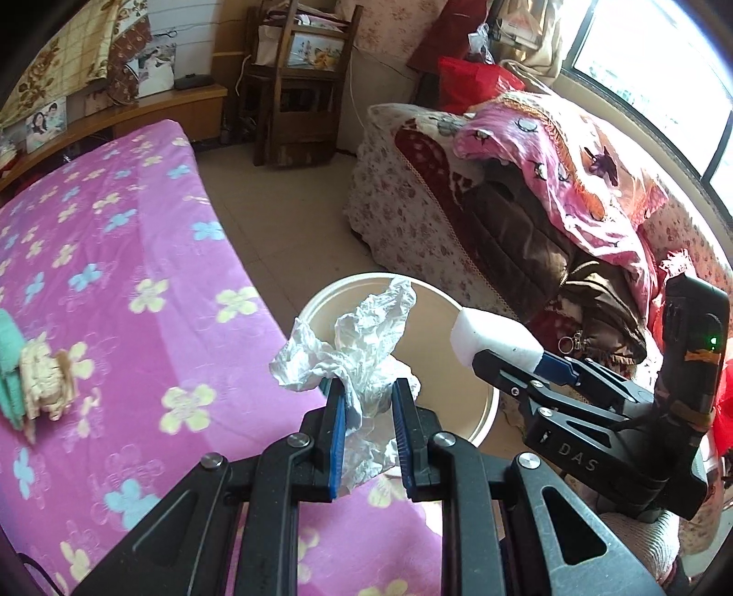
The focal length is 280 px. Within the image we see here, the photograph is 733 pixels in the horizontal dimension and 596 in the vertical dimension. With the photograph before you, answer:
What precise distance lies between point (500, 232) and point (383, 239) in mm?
425

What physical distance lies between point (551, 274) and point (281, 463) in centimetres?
54.2

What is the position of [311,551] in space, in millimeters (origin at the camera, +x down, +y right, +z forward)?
(136, -31, 118)

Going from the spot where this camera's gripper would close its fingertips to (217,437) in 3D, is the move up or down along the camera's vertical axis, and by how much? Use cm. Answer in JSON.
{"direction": "down", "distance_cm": 4.0}

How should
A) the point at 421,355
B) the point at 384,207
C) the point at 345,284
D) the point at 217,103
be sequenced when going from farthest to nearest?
the point at 217,103
the point at 384,207
the point at 421,355
the point at 345,284

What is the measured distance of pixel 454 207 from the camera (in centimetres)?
55.8

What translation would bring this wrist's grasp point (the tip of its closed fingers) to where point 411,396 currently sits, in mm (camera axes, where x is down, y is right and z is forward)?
(-4, 17, -29)

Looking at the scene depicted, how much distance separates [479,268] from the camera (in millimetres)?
543

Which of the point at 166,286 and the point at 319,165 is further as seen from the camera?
the point at 319,165

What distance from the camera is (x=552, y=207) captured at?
44.1 centimetres

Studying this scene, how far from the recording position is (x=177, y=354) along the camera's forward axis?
6.49 inches

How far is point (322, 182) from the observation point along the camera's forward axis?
118.6 centimetres

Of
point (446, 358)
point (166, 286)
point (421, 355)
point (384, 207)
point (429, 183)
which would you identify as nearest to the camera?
point (166, 286)

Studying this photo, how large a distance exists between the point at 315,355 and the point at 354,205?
2.862 feet

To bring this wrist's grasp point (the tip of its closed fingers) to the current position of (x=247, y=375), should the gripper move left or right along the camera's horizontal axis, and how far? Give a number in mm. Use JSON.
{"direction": "left", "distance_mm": 79}

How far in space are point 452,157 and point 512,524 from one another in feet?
2.10

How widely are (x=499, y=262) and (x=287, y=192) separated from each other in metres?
0.92

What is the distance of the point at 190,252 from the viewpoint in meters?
0.22

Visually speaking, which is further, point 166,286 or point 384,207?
point 384,207

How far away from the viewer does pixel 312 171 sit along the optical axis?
1232 mm

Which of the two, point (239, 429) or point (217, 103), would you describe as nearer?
point (239, 429)

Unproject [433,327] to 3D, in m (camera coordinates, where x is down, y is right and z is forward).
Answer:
(0.019, 0.102, 0.419)

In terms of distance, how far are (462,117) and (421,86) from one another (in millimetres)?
815

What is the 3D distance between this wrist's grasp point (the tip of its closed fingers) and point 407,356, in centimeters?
36.8

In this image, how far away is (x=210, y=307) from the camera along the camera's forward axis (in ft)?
0.64

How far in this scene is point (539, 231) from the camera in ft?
1.54

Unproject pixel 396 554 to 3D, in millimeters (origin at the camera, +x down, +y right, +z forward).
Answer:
(148, 19, 127)
